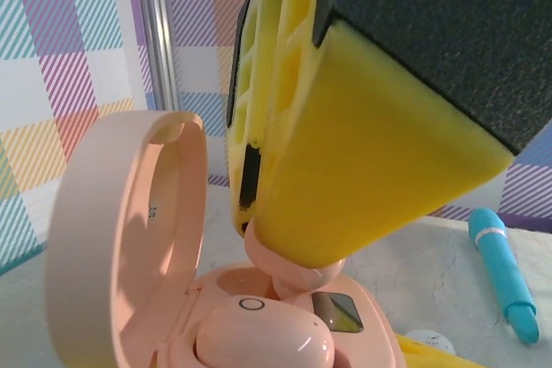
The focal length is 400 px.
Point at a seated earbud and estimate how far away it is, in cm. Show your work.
Location: (275, 342)
Opposite edges: (201, 321), (333, 363)
Size in the image = sqrt((333 - 201)**2 + (363 - 321)**2) = 139 px
Real size ~ 2.0 cm
Depth = focal length * real size / size in the image = 400 * 2.0 / 139 = 5.8 cm
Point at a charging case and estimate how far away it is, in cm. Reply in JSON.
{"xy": [118, 226], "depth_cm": 4.4}
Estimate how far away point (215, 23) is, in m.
0.725
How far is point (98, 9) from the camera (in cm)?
64.5
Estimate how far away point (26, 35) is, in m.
0.539
